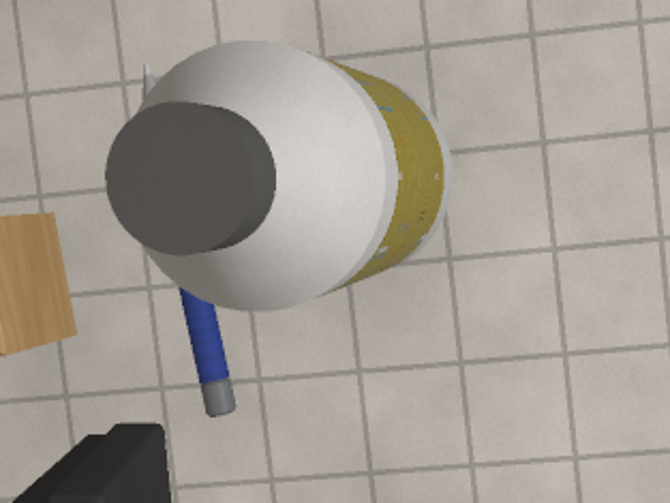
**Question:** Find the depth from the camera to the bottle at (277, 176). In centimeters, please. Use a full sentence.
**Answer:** The camera's distance to the bottle at (277, 176) comes out to 22.0 centimetres.

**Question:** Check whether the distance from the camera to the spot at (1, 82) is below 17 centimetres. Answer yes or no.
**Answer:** no

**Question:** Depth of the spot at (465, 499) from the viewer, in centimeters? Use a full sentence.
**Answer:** In camera coordinates, the spot at (465, 499) has a depth of 32.9 centimetres.

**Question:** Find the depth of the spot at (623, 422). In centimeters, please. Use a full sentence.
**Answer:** Along the camera's viewing axis, the spot at (623, 422) is 31.3 centimetres out.

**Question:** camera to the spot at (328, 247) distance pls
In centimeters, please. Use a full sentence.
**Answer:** Looking through the camera, the spot at (328, 247) is about 23.5 centimetres away.

